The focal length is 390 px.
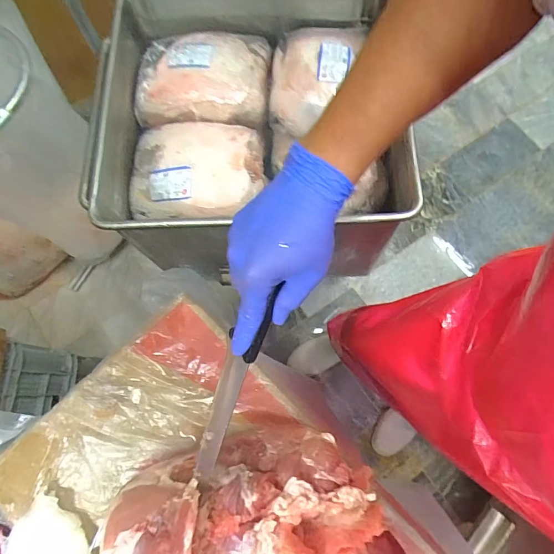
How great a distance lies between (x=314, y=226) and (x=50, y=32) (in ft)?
4.541

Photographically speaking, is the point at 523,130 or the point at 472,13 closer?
the point at 472,13

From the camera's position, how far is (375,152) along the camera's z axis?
0.296m

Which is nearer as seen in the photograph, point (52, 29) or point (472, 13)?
point (472, 13)

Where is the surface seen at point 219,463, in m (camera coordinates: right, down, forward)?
(-0.067, 0.220, 0.454)

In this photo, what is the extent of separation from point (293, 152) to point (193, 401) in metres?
0.407

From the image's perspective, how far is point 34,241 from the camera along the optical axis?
3.632 feet

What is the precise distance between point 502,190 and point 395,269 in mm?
523

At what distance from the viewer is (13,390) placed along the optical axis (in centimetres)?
81.0

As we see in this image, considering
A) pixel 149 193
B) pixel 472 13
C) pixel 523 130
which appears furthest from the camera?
pixel 523 130

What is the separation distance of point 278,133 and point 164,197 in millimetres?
333

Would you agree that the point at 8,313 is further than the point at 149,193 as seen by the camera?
Yes

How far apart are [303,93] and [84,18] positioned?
0.878m

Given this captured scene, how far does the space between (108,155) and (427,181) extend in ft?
3.727

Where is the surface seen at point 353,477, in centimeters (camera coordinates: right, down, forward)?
(8.5, 22.5, 43.2)

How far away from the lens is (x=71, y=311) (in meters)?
1.360

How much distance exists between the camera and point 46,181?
0.845 meters

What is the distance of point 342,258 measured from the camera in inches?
39.63

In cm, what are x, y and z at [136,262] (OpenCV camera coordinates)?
(-50.2, -5.2, 137.4)

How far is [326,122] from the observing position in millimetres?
306

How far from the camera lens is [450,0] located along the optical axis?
26.5cm

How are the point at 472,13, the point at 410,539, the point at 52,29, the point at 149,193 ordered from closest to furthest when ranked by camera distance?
the point at 472,13 → the point at 410,539 → the point at 149,193 → the point at 52,29

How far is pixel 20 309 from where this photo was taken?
4.247 feet
